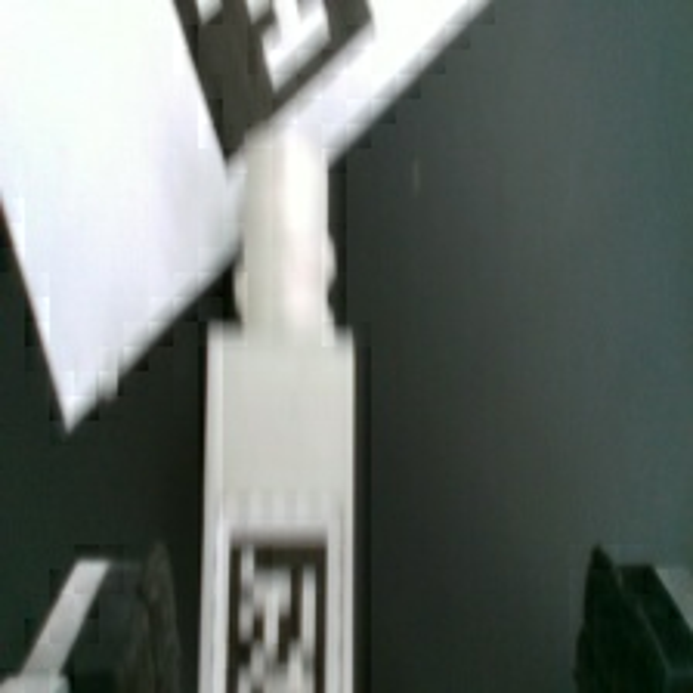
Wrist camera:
In the real scene, the spot at (583, 54) and the spot at (484, 32) are separated by 30mm, point to point.
The distance between the lens and the spot at (589, 224) is 140mm.
The actual distance between the spot at (94, 81) and the spot at (63, 156) is close to 14mm.
Looking through the camera, the spot at (94, 81) is about 129mm away.
The camera is separated from the spot at (586, 57) by 143mm.
The z-distance from the camera to the spot at (583, 54) is 143mm.
